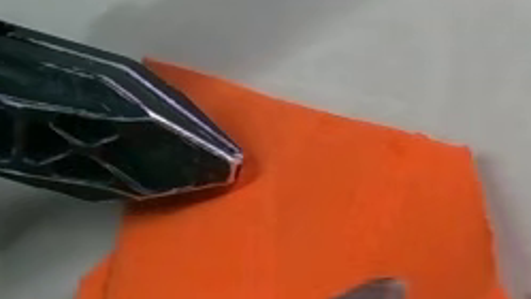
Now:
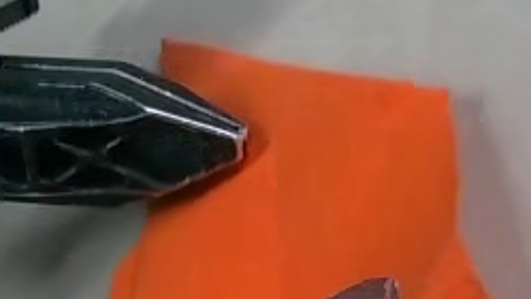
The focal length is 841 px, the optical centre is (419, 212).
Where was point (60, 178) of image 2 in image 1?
[45, 161]
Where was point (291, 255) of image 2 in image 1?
[267, 293]
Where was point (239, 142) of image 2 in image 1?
[234, 165]
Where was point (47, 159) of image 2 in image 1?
[37, 139]
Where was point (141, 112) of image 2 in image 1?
[145, 115]
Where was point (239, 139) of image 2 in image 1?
[234, 163]
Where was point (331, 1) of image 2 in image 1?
[341, 53]
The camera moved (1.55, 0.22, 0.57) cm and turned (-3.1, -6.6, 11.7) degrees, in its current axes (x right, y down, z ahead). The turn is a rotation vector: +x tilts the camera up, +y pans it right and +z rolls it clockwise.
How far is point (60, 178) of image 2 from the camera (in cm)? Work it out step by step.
Match in image 1: (45, 161)
Lens distortion: small
Without the rotation = (45, 161) rotated by (3.1, 6.6, -11.7) degrees = (148, 183)
Shift in x = 148 - 60 = 88 px
Pixels from centre = 148 - 419 = -271 px
Depth = (focal length * move right - pixels from centre * move ahead) / shift = (841 * 1.55 - (-271) * 0.57) / 88 = (1303.55 - (-154.47)) / 88 = 1458.02 / 88 = 16.6 cm
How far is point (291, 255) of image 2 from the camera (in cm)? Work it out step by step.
Match in image 1: (267, 293)
Lens distortion: small
Without the rotation = (267, 293) rotated by (3.1, 6.6, -11.7) degrees = (380, 266)
Shift in x = 380 - 291 = 89 px
Pixels from centre = 380 - 419 = -39 px
Depth = (focal length * move right - pixels from centre * move ahead) / shift = (841 * 1.55 - (-39) * 0.57) / 89 = (1303.55 - (-22.23)) / 89 = 1325.78 / 89 = 14.9 cm
